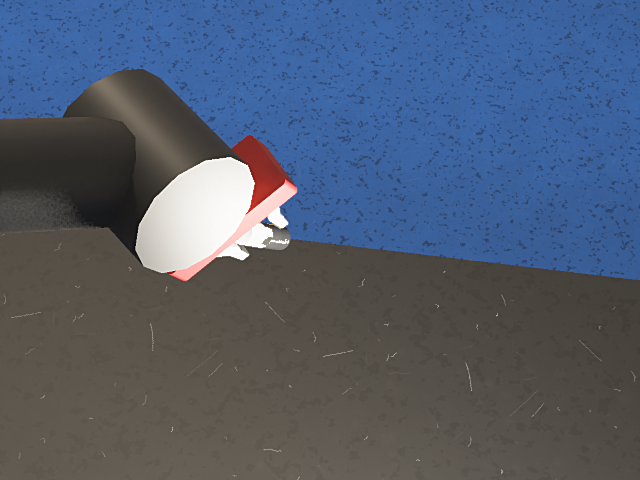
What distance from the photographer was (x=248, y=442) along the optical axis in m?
1.786

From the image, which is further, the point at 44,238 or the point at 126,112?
the point at 44,238

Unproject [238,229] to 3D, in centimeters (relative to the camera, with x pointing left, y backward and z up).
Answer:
(5.5, -135.3, 0.7)

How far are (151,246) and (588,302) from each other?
0.769m

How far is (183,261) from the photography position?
1.239 m

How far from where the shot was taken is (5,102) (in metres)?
3.091

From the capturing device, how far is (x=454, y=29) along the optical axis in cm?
320.0

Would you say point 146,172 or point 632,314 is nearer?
point 146,172

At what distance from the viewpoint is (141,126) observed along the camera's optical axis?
1207 mm

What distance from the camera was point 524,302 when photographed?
189.1cm

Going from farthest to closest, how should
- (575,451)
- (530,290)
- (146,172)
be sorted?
(530,290), (575,451), (146,172)

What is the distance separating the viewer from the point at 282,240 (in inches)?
57.87

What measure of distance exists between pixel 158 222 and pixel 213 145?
5.7 centimetres

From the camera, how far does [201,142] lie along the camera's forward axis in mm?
1204

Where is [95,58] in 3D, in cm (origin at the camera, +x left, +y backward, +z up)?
(35.0, -315.5, 28.3)

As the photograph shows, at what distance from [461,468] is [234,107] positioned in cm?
140.1

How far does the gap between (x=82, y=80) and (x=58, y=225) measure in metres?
1.963

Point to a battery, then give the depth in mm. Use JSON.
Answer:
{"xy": [266, 237], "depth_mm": 1444}
